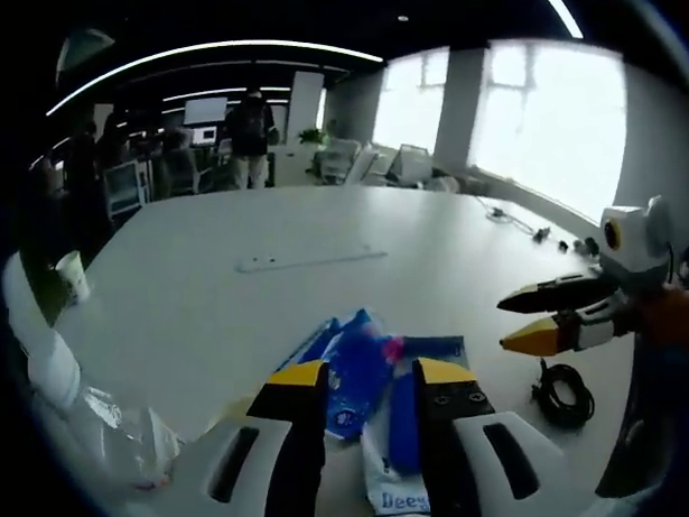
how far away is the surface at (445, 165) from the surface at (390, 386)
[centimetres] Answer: 299.8 cm.
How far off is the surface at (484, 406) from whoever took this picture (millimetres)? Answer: 62 mm.
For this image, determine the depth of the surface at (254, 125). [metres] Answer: 2.056 m.
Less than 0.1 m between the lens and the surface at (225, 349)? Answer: No.
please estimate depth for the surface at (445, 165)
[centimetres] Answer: 263.0 cm.
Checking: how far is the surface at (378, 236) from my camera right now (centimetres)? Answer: 57.1 cm.
